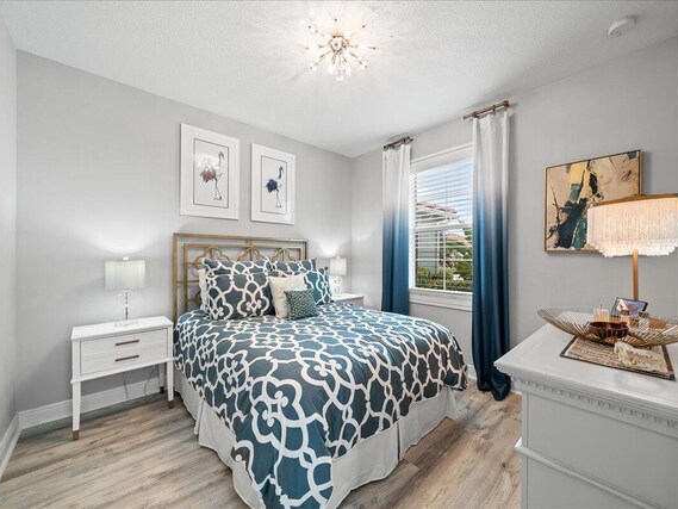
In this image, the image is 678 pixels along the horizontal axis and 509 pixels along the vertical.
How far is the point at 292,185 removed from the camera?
3850 mm

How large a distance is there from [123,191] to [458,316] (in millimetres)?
3474

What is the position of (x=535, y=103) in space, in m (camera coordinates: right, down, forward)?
(1.77, -1.36, 2.60)

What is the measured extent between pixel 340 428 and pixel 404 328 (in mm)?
904

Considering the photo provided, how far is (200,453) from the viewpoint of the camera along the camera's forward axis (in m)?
1.97

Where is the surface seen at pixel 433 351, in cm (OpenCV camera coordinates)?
(66, 67, 205)

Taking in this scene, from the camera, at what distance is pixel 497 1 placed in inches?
68.4

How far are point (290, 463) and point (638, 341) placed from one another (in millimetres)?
1378

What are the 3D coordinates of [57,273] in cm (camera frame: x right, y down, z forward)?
(-219, 15, 244)

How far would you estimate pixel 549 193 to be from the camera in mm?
2495

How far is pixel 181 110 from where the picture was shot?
9.96ft

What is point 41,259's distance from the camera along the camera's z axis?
2.37m

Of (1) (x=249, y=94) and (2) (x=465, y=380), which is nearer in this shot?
(2) (x=465, y=380)

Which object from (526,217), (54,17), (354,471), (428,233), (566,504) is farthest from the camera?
(428,233)

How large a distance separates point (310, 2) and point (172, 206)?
7.06 feet

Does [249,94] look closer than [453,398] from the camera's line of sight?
No

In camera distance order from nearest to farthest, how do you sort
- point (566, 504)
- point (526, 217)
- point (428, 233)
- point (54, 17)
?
1. point (566, 504)
2. point (54, 17)
3. point (526, 217)
4. point (428, 233)

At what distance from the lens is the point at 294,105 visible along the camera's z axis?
3014 millimetres

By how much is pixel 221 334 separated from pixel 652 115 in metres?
3.43

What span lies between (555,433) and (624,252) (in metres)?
0.76

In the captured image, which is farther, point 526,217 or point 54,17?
point 526,217

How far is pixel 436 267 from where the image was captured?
3488mm

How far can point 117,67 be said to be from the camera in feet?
8.20
